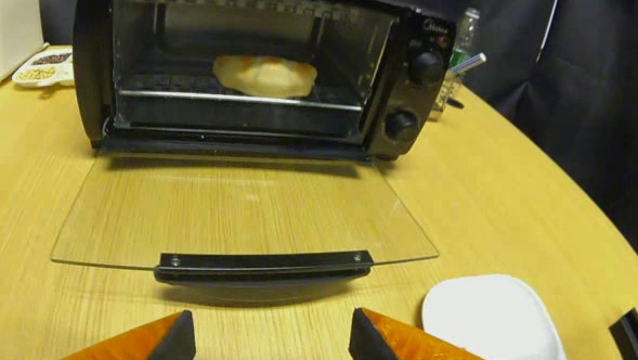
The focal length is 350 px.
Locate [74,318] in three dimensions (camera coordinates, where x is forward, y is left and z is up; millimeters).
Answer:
(151, 142, -95)

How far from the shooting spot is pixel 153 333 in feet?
0.37

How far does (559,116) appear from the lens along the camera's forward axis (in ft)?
2.67

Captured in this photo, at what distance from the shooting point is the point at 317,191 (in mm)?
302

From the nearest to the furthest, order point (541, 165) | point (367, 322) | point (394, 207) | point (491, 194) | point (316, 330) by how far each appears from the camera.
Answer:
point (367, 322) → point (316, 330) → point (394, 207) → point (491, 194) → point (541, 165)

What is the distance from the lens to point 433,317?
0.21 meters

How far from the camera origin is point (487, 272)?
26.5 cm

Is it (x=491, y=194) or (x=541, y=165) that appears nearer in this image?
(x=491, y=194)

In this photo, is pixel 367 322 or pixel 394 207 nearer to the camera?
pixel 367 322

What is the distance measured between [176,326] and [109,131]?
207 mm

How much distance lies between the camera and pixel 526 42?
811 mm

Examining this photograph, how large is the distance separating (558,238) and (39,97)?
26.42 inches

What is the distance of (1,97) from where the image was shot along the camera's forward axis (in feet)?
1.02

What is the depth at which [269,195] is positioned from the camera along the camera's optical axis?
284 mm

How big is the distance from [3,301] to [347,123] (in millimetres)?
325

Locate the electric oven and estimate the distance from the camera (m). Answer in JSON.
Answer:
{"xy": [254, 62], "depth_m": 0.275}

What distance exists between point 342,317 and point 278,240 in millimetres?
79

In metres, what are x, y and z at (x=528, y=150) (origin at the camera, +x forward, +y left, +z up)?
(0.511, -0.358, 0.055)
